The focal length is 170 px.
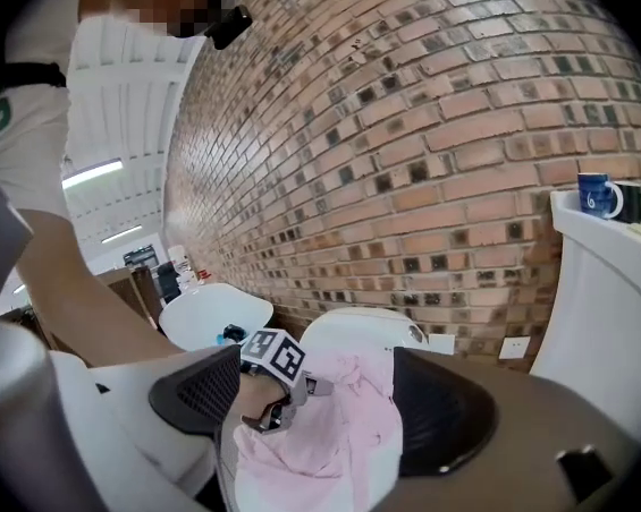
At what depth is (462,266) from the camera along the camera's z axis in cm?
38.4

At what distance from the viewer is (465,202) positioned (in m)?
0.334

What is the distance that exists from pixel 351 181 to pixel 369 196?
0.072 m

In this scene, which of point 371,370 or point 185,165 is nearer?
point 371,370

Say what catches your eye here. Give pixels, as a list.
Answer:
- blue mug [599,194]

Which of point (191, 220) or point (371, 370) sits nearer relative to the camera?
point (371, 370)

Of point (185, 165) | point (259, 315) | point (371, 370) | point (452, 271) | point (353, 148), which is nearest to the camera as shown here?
point (371, 370)

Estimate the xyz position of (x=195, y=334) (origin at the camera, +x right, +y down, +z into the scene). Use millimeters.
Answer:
(-1143, 715, 1267)

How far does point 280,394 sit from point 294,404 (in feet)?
0.116

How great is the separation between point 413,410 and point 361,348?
0.382 metres

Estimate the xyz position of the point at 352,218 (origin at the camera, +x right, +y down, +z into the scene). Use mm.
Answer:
(102, -122, 539)

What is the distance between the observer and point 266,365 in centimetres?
19.4

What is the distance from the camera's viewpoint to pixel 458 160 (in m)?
0.309

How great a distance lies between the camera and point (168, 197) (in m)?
2.303

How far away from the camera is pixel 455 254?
1.272 feet

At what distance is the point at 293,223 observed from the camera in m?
0.708

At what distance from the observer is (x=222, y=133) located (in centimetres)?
77.8

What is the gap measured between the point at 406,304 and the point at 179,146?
2.252 meters
